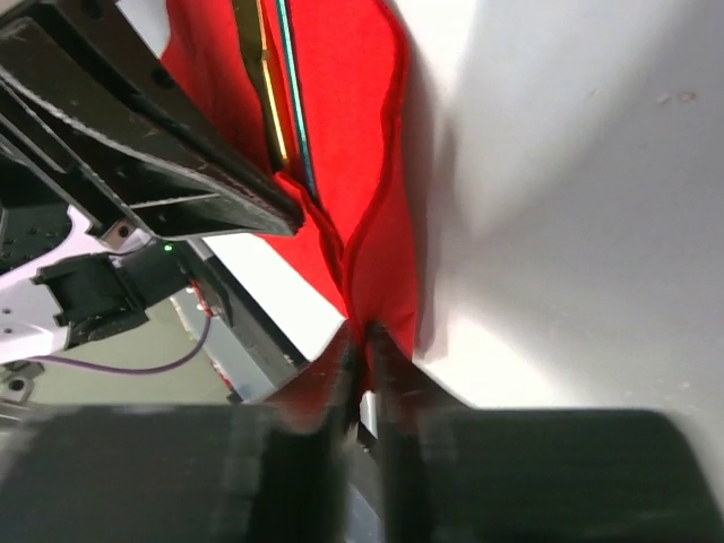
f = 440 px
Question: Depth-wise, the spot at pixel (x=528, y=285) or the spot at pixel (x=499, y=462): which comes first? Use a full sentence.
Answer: Of the spot at pixel (x=528, y=285) and the spot at pixel (x=499, y=462), the lower depth value goes to the spot at pixel (x=499, y=462).

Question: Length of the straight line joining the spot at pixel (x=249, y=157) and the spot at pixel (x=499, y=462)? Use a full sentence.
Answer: A straight line from the spot at pixel (x=249, y=157) to the spot at pixel (x=499, y=462) would be 210 millimetres long.

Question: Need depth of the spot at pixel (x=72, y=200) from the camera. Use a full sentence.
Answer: The photo places the spot at pixel (x=72, y=200) at a depth of 205 millimetres.

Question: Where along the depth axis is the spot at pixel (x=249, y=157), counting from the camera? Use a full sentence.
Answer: The photo places the spot at pixel (x=249, y=157) at a depth of 217 millimetres.

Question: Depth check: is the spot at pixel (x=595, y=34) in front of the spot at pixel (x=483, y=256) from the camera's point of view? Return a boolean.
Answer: true

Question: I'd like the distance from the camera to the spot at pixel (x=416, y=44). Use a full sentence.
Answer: As far as I can tell, the spot at pixel (x=416, y=44) is 110 millimetres from the camera.

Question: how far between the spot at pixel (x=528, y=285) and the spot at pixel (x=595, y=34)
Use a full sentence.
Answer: Measured in 3D, the distance from the spot at pixel (x=528, y=285) to the spot at pixel (x=595, y=34) is 64 millimetres.

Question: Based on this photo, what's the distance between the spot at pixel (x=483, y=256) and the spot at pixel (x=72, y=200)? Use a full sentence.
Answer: Going straight from the spot at pixel (x=483, y=256) to the spot at pixel (x=72, y=200) covers 190 millimetres.

